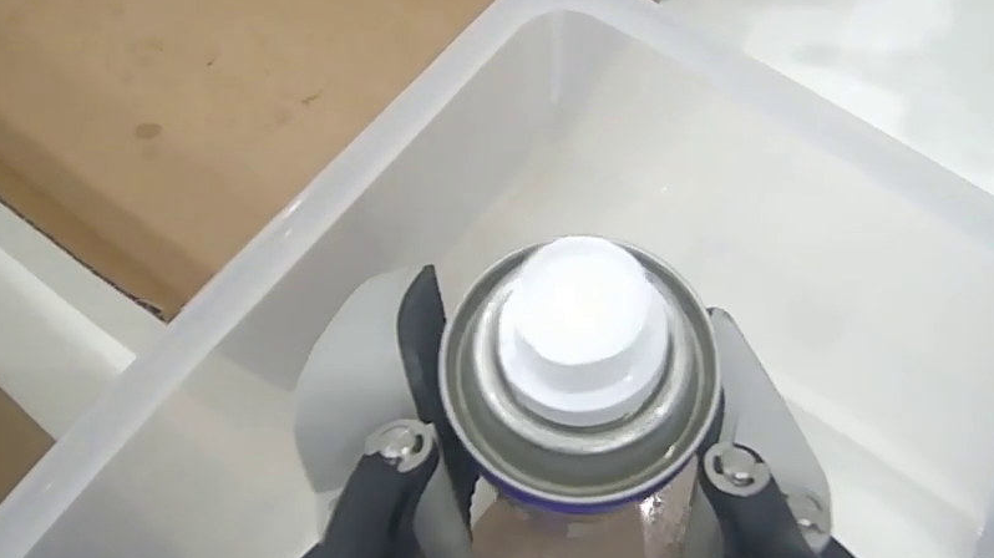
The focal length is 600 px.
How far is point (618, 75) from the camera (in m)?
0.13
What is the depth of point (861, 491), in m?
0.18
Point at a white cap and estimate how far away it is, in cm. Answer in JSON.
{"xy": [579, 335], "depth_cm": 9.1}
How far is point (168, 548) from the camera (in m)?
0.11
